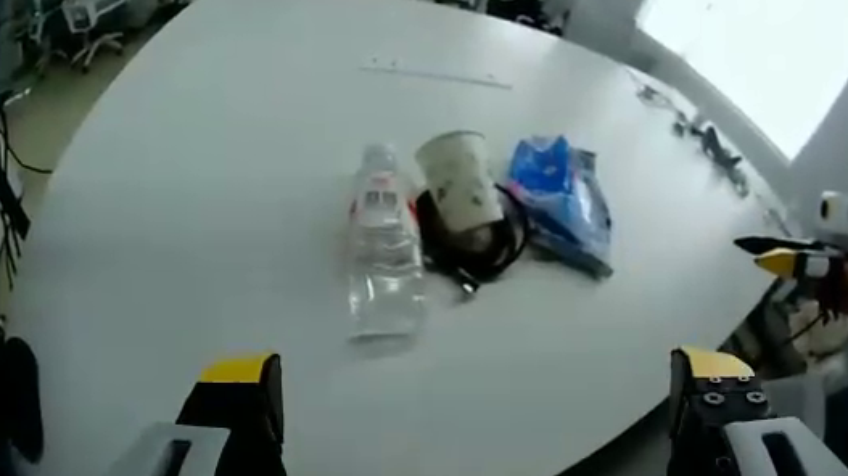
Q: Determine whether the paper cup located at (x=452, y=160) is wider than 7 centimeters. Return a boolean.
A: false
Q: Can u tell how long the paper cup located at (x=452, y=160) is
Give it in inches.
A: 3.3
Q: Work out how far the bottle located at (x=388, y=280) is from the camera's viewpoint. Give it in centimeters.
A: 27.0
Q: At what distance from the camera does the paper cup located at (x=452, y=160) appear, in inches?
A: 11.3
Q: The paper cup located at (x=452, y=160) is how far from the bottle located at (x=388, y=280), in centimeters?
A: 11.3
